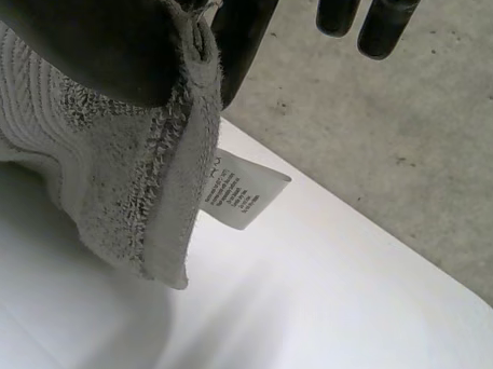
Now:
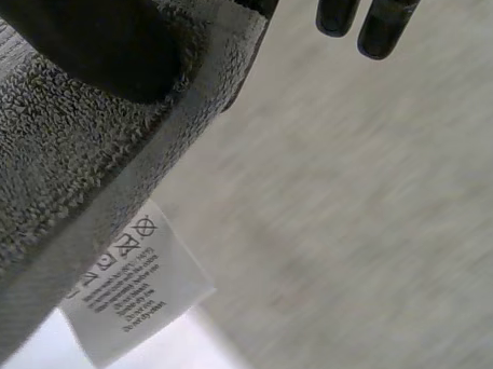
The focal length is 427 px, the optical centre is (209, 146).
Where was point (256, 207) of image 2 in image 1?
[367, 75]
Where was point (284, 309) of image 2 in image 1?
[412, 160]
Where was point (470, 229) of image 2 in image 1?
out of view
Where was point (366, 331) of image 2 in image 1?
out of view
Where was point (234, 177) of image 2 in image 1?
[340, 53]
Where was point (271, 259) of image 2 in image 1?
[391, 119]
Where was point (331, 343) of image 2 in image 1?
[465, 180]
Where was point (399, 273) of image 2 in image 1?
out of view
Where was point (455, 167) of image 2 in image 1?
out of view
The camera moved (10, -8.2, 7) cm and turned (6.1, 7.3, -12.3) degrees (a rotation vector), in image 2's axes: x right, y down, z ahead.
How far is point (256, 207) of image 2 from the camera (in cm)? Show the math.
Match in image 1: (367, 75)
Lens distortion: small
Corrected for the turn = (367, 75) rotated by (-6.1, -7.3, 12.3) degrees = (313, 150)
Shift in x = 313 - 256 = 57 px
Pixels from centre = 313 - 209 = 104 px
Depth = (focal length * move right - pixels from centre * move ahead) / shift = (427 * 10 - 104 * 7) / 57 = (4270 - 728) / 57 = 3542 / 57 = 62.1 cm
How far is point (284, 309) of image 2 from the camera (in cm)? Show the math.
Match in image 1: (412, 160)
Lens distortion: small
Corrected for the turn = (412, 160) rotated by (-6.1, -7.3, 12.3) degrees = (339, 240)
Shift in y = 240 - 309 = -69 px
Pixels from centre = 240 - 146 = 94 px
Depth = (focal length * move down - pixels from centre * move ahead) / shift = (427 * (-8.2) - 94 * 7) / (-69) = (-3501.4 - 658) / (-69) = -4159.4 / (-69) = 60.3 cm
